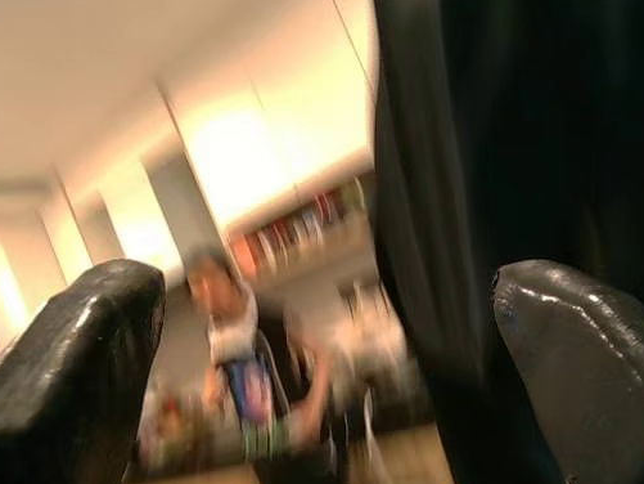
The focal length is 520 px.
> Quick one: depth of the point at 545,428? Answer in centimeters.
Somewhere near 8.7 centimeters.
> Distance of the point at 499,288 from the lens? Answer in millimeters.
98 millimeters from the camera.
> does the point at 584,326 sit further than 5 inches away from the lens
nope
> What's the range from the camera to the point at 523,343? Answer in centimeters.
It's about 9.1 centimeters away.
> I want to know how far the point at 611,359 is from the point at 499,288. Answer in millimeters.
Roughly 33 millimeters in a straight line.
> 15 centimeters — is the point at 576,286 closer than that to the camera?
yep
